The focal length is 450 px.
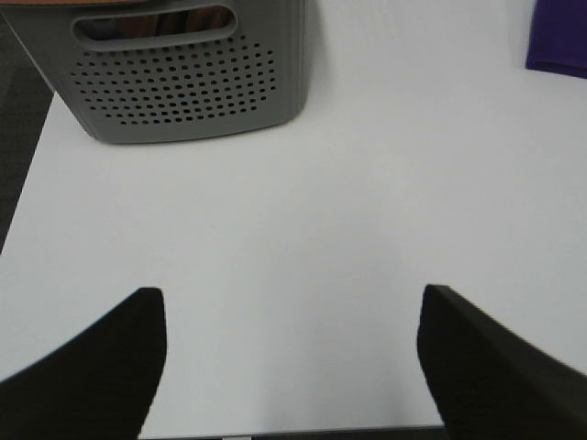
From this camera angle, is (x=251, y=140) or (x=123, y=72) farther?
(x=251, y=140)

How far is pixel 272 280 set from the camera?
37.6cm

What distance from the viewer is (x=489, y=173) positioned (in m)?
0.426

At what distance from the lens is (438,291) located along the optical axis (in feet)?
0.366

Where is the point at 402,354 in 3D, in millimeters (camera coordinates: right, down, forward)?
(82, 115, 340)

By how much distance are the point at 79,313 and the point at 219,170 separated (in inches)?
6.79

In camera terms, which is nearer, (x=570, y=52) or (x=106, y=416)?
(x=106, y=416)

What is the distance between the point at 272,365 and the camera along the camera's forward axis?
1.113 feet

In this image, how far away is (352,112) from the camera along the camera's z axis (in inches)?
18.65

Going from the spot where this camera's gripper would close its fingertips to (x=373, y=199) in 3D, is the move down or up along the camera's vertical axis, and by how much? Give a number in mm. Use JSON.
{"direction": "up", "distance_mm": 32}

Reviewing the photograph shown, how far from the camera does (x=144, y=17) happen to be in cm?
35.7

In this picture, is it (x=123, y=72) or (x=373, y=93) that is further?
(x=373, y=93)

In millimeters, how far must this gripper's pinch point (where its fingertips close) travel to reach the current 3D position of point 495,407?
53

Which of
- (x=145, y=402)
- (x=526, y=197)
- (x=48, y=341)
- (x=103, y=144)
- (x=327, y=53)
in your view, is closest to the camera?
(x=145, y=402)

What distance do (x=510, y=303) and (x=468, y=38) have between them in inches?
12.49

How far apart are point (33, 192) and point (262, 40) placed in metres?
0.262

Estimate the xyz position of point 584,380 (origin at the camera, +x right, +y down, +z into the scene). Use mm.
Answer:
(50, 31, 77)

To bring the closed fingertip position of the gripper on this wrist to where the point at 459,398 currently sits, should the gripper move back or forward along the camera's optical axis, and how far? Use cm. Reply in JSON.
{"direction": "back", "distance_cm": 2.3}

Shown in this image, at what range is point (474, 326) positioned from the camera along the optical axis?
0.094 meters

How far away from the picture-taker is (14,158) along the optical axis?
57.73 inches

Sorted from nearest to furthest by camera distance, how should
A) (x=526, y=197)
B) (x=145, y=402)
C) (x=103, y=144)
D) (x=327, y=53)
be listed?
(x=145, y=402) → (x=526, y=197) → (x=103, y=144) → (x=327, y=53)

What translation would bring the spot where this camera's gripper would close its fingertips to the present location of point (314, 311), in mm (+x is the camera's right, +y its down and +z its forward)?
(18, 57, 240)

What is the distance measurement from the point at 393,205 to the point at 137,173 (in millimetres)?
246

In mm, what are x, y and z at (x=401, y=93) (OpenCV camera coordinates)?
(117, -114, 486)

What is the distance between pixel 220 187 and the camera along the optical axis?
1.409 ft

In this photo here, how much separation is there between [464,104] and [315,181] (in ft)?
0.596

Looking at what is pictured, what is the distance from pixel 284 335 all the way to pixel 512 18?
0.458 m
